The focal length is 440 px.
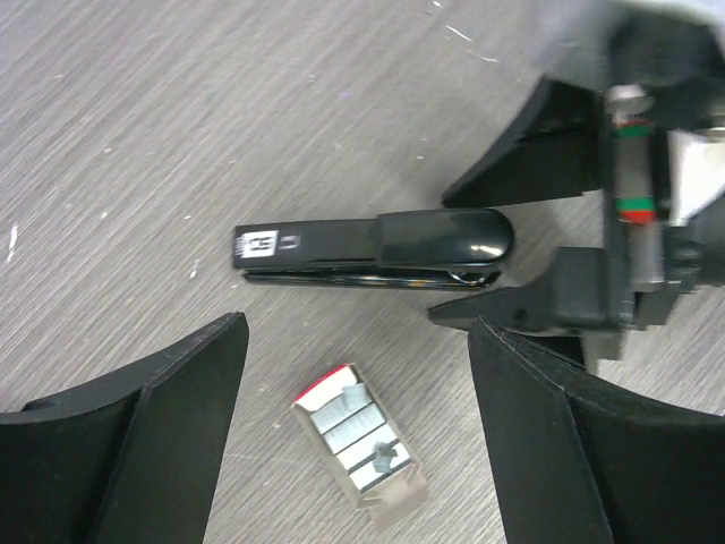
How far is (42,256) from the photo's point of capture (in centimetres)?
27.5

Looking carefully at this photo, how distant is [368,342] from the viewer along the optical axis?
260 millimetres

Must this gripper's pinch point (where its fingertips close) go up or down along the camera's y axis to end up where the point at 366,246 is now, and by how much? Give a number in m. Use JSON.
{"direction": "up", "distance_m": 0.030}

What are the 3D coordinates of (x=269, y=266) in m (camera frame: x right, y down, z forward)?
(-0.048, -0.003, 0.229)

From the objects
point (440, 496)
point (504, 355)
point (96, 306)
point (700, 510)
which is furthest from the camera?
point (96, 306)

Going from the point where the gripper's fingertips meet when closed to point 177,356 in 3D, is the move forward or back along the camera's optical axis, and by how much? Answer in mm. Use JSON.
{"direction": "back", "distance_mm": 47}

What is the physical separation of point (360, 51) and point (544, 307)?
0.212 m

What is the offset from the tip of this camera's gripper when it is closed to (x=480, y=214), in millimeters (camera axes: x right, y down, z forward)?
(55, -43, 49)

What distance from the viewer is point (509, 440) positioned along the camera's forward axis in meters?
0.108

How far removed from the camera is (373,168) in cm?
27.2

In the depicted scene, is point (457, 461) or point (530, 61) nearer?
point (457, 461)

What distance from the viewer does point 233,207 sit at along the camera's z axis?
0.273m

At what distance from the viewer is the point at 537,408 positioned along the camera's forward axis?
0.301 ft

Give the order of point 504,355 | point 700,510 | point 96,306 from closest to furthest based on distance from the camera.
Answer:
point 700,510 → point 504,355 → point 96,306

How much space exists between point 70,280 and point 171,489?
0.233 meters

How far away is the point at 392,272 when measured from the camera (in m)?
0.240

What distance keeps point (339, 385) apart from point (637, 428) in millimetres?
201

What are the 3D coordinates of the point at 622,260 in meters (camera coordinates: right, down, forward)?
(0.074, -0.004, 0.125)

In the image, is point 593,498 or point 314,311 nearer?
point 593,498

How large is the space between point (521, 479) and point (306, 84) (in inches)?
10.04

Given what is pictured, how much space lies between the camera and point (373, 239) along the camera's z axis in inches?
8.39

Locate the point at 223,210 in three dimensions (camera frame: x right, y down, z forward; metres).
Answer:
(-0.086, -0.039, 0.273)

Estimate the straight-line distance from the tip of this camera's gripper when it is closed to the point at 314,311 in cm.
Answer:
11.7

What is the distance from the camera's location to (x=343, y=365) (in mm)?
246

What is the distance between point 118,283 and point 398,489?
20.6 cm

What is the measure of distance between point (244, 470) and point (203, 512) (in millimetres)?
157

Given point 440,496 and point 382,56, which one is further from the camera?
point 382,56
